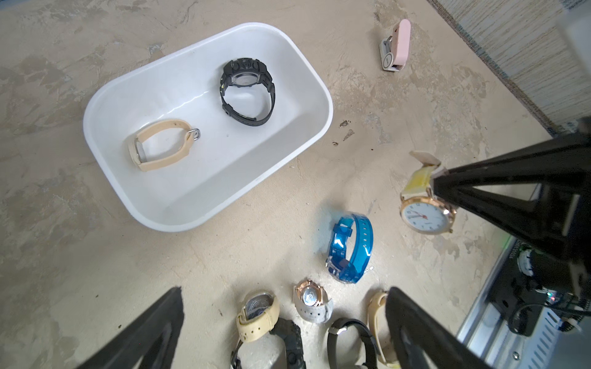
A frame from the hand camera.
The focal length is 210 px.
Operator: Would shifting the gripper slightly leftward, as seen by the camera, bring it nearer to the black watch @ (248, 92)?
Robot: Yes
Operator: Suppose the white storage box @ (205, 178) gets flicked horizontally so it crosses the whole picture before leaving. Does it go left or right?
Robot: Right
